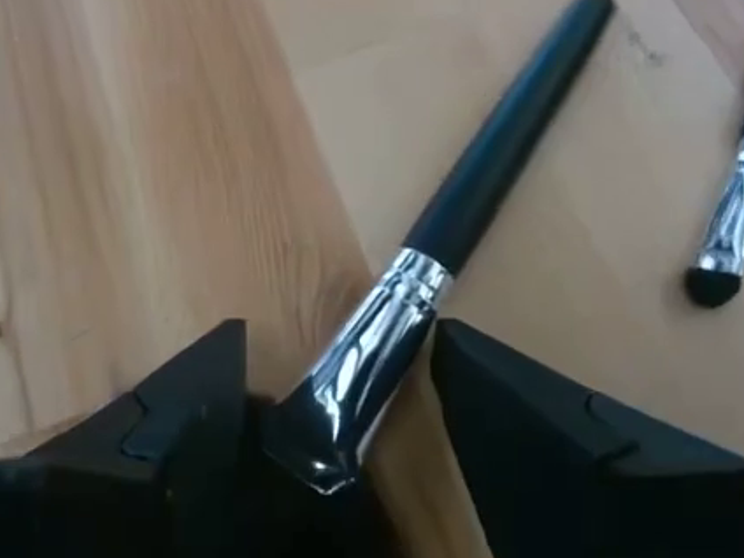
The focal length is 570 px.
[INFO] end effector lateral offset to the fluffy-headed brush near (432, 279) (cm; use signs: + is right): +1.4
